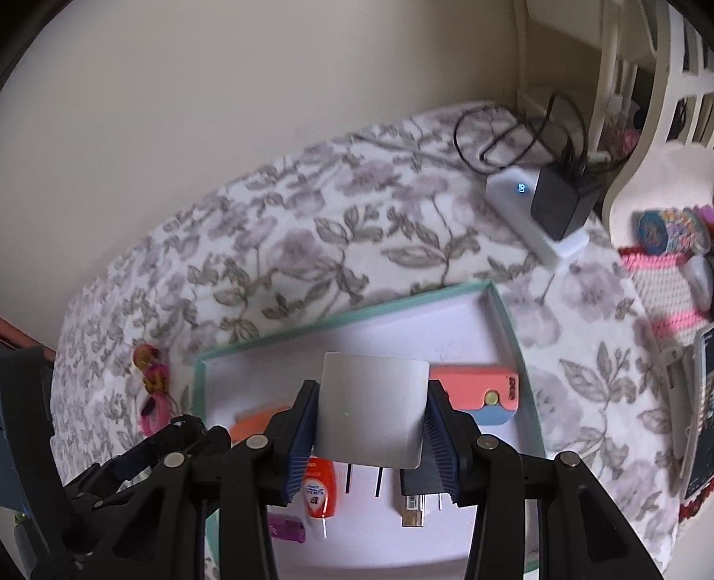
Query: how far is it the white plug adapter near (373, 408) to the white power bank near (527, 212)
I need it in cm. Format: JSON
Result: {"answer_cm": 23.3}
Query: how far away is the orange-capped bottle near (319, 492) from the camera in this shot
I need it in cm. Format: JSON
Result: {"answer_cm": 17.9}
Query: How far back from the lens is the coral case near (476, 387), in cm? Format: JSON
Result: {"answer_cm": 18.5}
Query: How far into the scene is the black charger near (562, 202), counting from the camera, in cm? Format: JSON
Result: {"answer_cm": 17.4}
